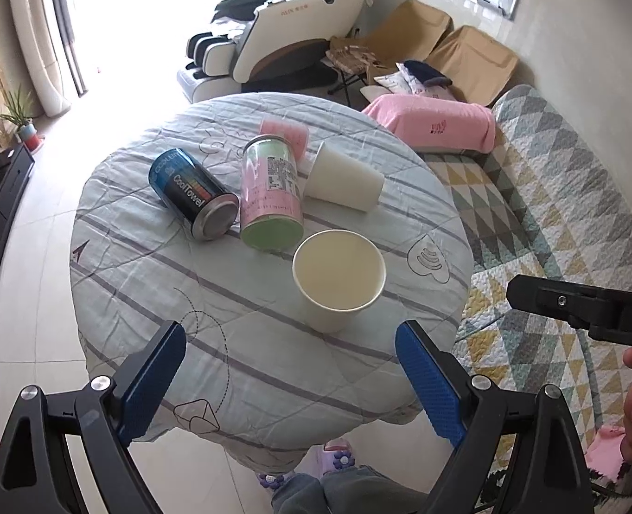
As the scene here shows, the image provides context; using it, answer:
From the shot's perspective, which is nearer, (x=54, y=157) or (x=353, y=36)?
(x=54, y=157)

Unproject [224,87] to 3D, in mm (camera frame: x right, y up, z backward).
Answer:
(-553, 1059, -1499)

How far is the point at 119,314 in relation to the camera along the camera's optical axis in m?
0.244

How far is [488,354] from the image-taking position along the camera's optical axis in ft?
2.215

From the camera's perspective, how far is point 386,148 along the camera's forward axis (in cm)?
45.0

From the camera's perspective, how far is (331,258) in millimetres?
260

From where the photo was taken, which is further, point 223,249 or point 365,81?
point 365,81

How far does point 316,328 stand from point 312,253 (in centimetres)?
7.7

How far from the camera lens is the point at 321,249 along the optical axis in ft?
0.838

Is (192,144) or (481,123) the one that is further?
(481,123)

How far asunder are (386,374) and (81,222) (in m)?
0.416

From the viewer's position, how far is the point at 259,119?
1.436ft

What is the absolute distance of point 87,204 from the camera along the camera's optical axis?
0.299 meters

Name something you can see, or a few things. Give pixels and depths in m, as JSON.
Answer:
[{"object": "pink-green can", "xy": [272, 192], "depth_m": 0.288}]

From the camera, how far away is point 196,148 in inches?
14.99

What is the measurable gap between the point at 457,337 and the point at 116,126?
6.864 feet

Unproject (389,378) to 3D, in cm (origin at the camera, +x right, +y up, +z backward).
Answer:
(7.6, -12.3, -26.6)

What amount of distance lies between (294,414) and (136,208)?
304 mm
